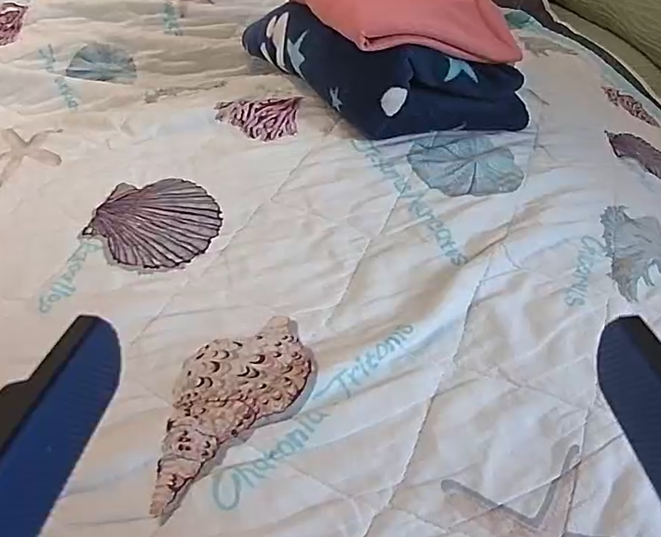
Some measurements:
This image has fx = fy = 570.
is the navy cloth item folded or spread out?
It's folded up.

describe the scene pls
The gripper is over a pale quilt printed with shells, starfish and handwritten-style shell names. A small stack of cloth items sits toward the back, pink on top of navy. The two blue gripper jaws show at the left and right edges with nothing between them but the quilt.

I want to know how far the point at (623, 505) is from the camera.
~26.0 centimeters.

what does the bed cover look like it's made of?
It looks like quilted fabric with stitched lines.

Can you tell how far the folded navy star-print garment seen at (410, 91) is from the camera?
~49.5 centimeters.

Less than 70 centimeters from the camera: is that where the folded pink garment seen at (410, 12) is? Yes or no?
Yes.

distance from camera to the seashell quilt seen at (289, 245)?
~40.8 centimeters.

